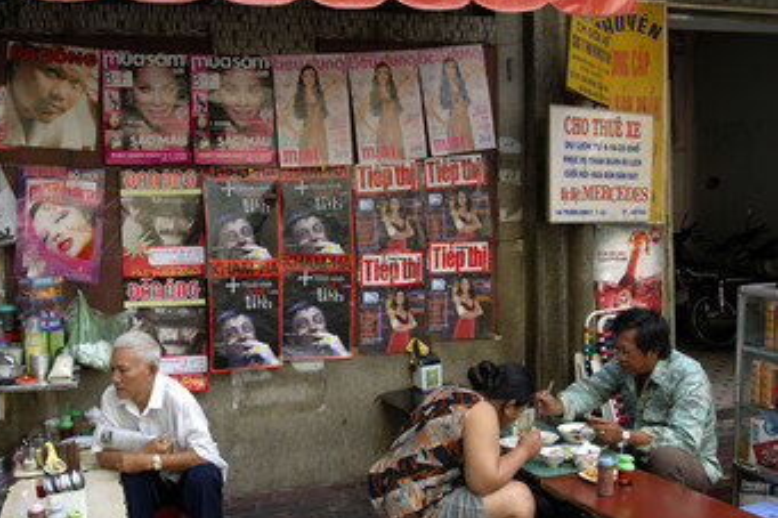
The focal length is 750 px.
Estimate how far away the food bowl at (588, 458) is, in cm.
277.9
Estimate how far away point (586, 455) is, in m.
2.741
